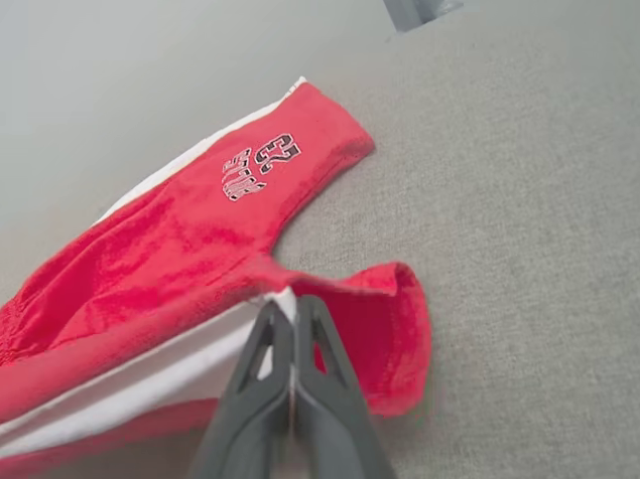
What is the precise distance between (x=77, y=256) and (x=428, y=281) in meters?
0.272

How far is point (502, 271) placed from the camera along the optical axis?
216mm

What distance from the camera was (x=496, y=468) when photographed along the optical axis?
17.2 centimetres

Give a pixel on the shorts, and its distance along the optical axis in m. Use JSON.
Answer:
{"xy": [166, 271], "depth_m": 0.318}

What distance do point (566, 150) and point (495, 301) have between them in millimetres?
87

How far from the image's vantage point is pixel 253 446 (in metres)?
0.068

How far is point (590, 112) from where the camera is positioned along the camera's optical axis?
0.253 meters

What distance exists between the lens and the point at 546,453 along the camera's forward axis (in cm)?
16.7

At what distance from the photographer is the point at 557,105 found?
0.265 meters

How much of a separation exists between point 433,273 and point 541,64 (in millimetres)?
150

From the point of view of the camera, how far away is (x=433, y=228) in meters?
0.247

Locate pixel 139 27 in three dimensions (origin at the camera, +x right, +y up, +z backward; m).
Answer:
(-0.260, 0.304, -0.710)

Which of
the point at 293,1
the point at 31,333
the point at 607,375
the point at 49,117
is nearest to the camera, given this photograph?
the point at 607,375

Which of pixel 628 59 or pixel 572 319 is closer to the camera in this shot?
pixel 572 319

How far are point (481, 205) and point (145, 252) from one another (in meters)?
0.232

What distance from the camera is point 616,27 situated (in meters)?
0.287

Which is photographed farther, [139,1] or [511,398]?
[139,1]

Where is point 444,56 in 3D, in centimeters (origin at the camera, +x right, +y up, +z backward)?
(8.5, 12.5, -35.4)
